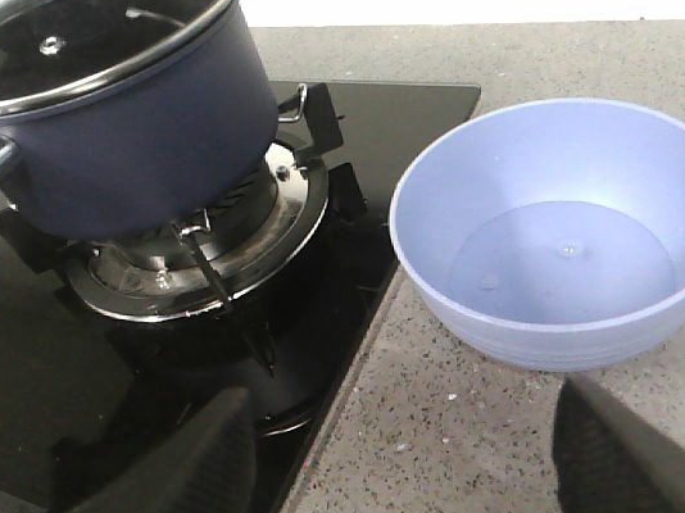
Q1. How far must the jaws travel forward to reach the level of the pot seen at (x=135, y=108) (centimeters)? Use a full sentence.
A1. Looking down the gripper's axis, the fingertips are behind the pot seen at (x=135, y=108) by 18.8 centimeters.

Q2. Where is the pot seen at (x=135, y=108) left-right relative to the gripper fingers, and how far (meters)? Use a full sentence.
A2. For the fingers to line up with the pot seen at (x=135, y=108), the hand should shift 0.118 meters to the left.

